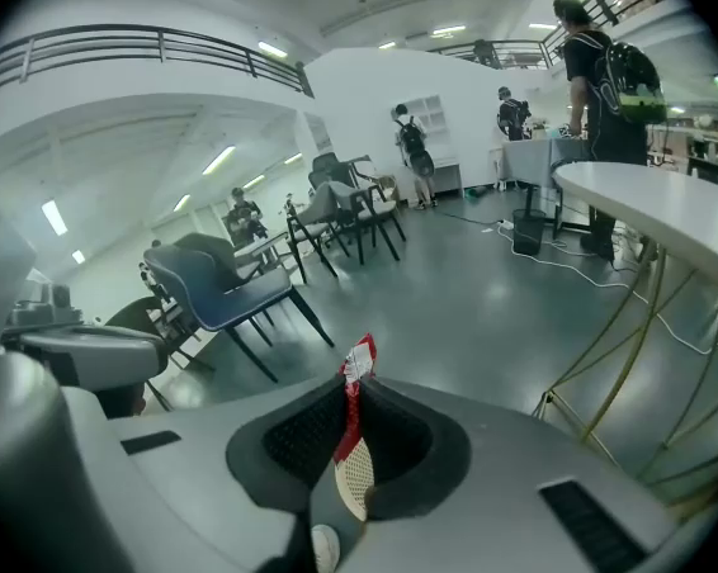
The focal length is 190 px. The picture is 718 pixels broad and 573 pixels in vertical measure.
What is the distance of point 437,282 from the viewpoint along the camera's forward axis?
127.0 cm

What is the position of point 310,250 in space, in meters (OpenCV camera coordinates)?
(-0.780, -0.578, 2.976)

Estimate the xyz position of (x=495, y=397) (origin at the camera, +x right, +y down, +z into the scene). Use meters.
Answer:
(0.492, 0.401, 0.560)

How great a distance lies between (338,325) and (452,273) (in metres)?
0.87

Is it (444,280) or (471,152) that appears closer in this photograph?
(444,280)

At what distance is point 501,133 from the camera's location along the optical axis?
269.2 cm

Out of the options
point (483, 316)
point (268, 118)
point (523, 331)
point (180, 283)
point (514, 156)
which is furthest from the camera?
point (268, 118)

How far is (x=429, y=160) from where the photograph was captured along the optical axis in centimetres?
272.6

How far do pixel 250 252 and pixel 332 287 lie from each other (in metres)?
1.16

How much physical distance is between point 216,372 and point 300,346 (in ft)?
2.30

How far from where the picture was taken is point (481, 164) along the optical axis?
123.55 inches

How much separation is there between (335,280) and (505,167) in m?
2.00

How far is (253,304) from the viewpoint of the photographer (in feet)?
2.46

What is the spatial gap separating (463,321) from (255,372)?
1224 millimetres

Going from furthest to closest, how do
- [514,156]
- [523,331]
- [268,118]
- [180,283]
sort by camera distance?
1. [268,118]
2. [514,156]
3. [523,331]
4. [180,283]

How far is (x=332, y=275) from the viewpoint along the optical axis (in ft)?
6.22

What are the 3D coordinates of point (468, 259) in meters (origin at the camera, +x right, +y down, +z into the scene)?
(0.854, -0.208, 1.378)

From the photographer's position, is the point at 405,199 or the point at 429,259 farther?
the point at 405,199

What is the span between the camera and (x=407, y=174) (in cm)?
336.4

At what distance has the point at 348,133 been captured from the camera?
3.48m

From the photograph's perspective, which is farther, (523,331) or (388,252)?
(388,252)

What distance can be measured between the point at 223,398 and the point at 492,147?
17.389 feet

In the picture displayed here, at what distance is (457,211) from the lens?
8.344 ft
